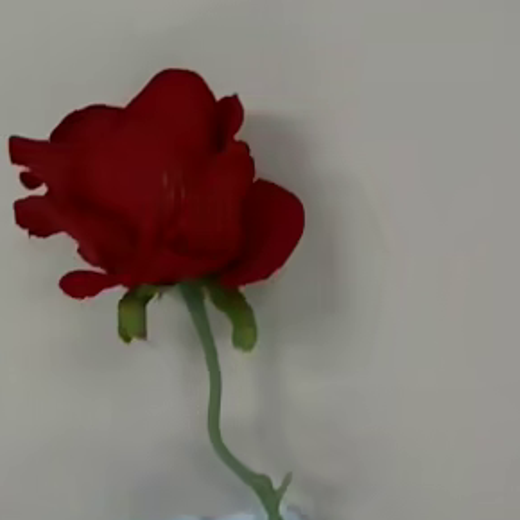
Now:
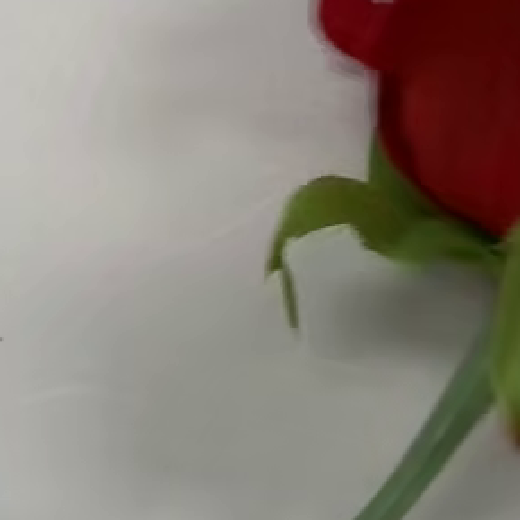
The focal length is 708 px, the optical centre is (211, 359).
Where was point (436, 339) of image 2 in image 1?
[344, 290]
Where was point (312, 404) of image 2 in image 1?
[300, 327]
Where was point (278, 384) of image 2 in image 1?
[285, 322]
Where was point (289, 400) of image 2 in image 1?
[291, 328]
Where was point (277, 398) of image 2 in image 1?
[286, 328]
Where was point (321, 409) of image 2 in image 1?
[304, 329]
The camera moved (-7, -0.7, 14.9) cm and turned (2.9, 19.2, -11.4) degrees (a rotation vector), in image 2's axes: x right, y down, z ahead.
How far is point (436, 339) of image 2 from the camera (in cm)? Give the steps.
Same point in image 1: (344, 290)
Lens distortion: small
With the camera's turn undone = (344, 290) rotated by (-2.9, -19.2, 11.4) degrees = (113, 330)
Shift in x = 113 − 436 = -323 px
Pixels from centre = 113 − 211 = -98 px
Depth = (focal length × move right − pixels from centre × move ahead) ÷ shift = (708 × (-7) − (-98) × 14.9) ÷ (-323) = (-4956 − (-1460.2)) ÷ (-323) = -3495.8 ÷ (-323) = 10.8 cm
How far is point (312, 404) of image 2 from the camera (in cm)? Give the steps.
Same point in image 1: (300, 327)
Lens distortion: small
With the camera's turn undone = (300, 327) rotated by (-2.9, -19.2, 11.4) degrees = (63, 357)
Shift in x = 63 − 312 = -249 px
Pixels from centre = 63 − 211 = -148 px
Depth = (focal length × move right − pixels from centre × move ahead) ÷ shift = (708 × (-7) − (-148) × 14.9) ÷ (-249) = (-4956 − (-2205.2)) ÷ (-249) = -2750.8 ÷ (-249) = 11.0 cm
